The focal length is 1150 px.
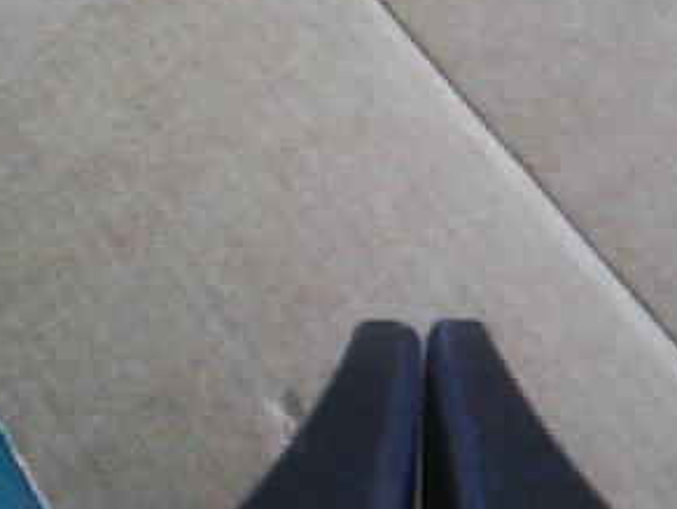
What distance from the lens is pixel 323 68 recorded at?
0.667 feet

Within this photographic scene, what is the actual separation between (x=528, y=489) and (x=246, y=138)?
129mm

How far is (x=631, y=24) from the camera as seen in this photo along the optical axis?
0.611 feet

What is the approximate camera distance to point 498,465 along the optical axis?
91 mm

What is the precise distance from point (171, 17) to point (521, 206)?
74mm

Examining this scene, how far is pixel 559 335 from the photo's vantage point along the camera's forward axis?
19.2 cm

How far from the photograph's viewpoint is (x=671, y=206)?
18.4 cm

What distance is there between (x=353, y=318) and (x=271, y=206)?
2.5 cm

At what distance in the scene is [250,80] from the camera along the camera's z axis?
0.680ft

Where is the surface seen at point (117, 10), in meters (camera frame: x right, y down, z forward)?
(-0.041, -0.046, 0.215)

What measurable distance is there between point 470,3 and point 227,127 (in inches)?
1.93

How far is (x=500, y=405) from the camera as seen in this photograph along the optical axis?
0.329 ft

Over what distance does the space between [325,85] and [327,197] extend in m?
0.020

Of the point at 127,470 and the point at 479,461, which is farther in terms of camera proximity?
the point at 127,470

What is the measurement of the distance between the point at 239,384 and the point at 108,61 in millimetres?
64

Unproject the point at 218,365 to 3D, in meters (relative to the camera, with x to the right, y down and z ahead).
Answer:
(-0.021, 0.019, 0.206)

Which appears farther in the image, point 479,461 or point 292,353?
point 292,353

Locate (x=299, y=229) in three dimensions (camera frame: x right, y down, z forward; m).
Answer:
(-0.007, -0.004, 0.204)

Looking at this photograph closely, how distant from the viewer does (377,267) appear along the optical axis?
20.0 cm

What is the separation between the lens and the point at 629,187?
0.613ft

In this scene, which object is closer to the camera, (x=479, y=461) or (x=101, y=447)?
(x=479, y=461)
